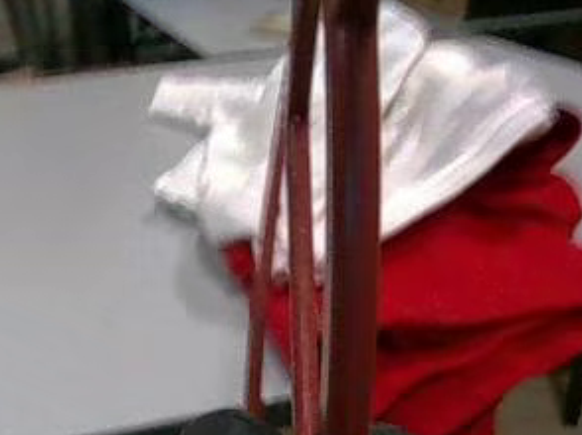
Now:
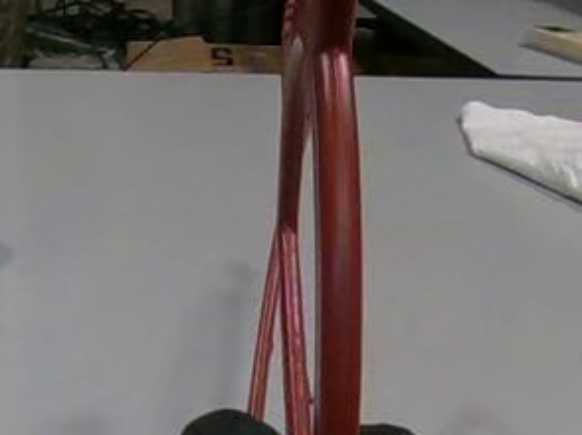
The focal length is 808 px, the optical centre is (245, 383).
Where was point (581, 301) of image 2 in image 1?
hidden
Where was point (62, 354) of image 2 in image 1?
out of view
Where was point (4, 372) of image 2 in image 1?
out of view
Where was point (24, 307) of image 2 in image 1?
out of view
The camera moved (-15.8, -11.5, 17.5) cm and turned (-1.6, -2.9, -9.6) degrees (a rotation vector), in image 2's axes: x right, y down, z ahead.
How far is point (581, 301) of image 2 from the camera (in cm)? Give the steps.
In image 1: hidden, so can't triangulate
Depth by eye ≈ 37.7 cm
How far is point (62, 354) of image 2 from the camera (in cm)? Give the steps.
In image 1: out of view, so can't triangulate
Depth by eye ≈ 31.5 cm
